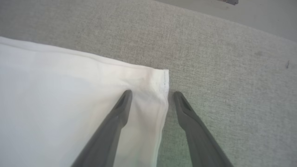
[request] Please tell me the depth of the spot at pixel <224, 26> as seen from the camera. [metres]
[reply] Roughly 0.130 metres.
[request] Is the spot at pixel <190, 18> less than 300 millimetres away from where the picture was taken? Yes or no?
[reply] Yes
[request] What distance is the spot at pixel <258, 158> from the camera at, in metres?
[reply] Looks like 0.096 metres.
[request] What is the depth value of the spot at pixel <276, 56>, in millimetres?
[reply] 120 millimetres.
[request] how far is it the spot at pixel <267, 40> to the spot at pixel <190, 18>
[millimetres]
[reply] The distance is about 95 millimetres.
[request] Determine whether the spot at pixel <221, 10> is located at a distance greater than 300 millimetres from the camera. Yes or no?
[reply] Yes
